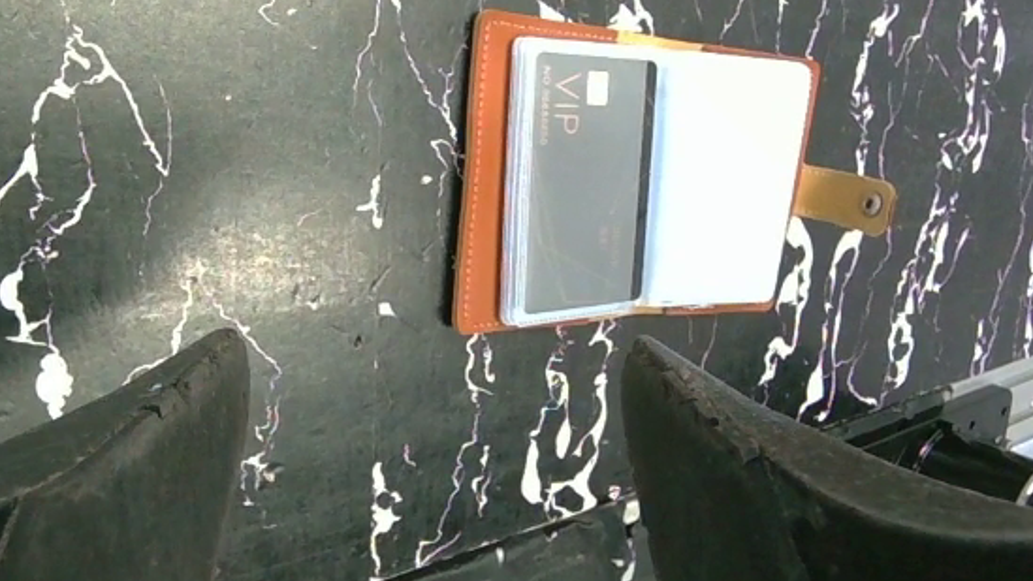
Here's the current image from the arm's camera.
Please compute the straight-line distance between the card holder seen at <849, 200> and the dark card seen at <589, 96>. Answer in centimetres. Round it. 13 centimetres
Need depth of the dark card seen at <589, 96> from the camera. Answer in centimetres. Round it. 27 centimetres
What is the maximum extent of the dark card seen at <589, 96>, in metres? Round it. 0.08 metres
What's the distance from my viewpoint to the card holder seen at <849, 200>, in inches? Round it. 13 inches
